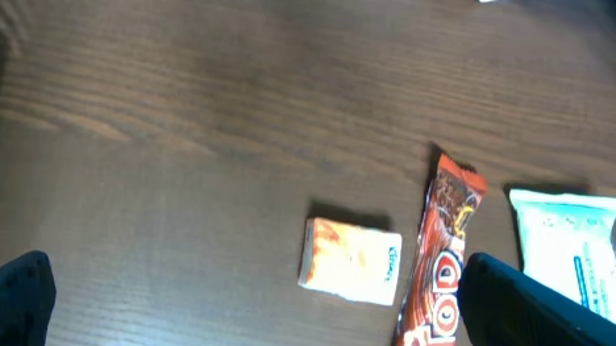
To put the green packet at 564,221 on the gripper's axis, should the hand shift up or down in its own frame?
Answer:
down
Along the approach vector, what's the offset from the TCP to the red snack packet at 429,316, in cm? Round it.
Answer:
16 cm
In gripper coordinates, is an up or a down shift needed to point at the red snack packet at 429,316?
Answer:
down
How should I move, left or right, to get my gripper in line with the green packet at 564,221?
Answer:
right
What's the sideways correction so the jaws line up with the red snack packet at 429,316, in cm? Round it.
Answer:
14 cm to the right
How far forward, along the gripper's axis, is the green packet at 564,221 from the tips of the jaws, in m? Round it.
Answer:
0.21 m
